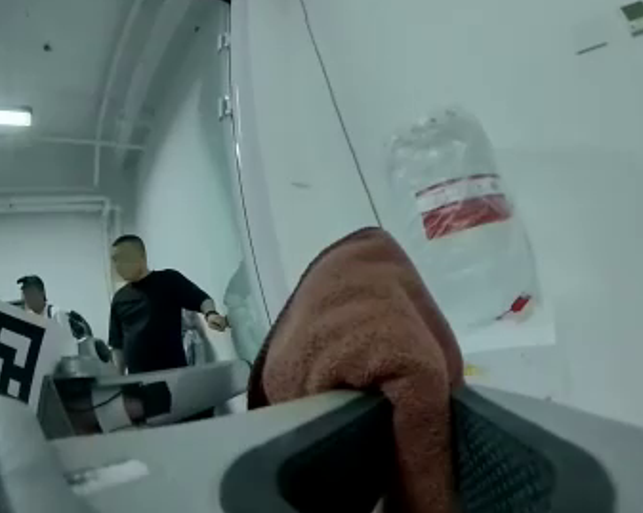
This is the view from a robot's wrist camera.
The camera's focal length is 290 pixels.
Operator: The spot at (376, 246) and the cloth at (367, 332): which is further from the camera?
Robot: The spot at (376, 246).
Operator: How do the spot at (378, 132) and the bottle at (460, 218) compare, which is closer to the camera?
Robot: The bottle at (460, 218).
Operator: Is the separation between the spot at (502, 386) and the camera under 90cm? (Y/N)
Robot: Y.
